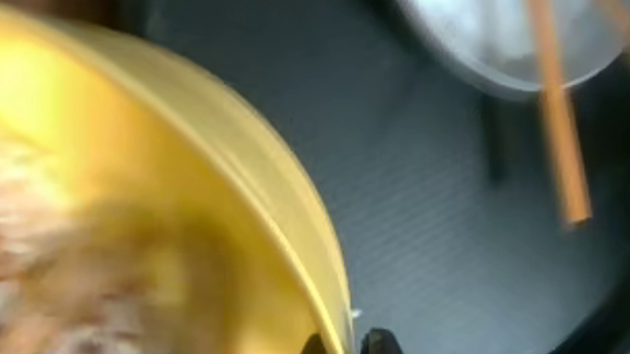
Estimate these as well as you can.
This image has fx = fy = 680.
From where the picture was taken, the spot at pixel (274, 61) is about 268 mm away.
Weighing the spot at pixel (233, 79) against the spot at pixel (602, 228) for camera distance, the nearer is the spot at pixel (233, 79).
Along the camera's viewing axis, the spot at pixel (595, 301) is 366 mm out.
The spot at pixel (328, 189) sits 281 mm from the camera.
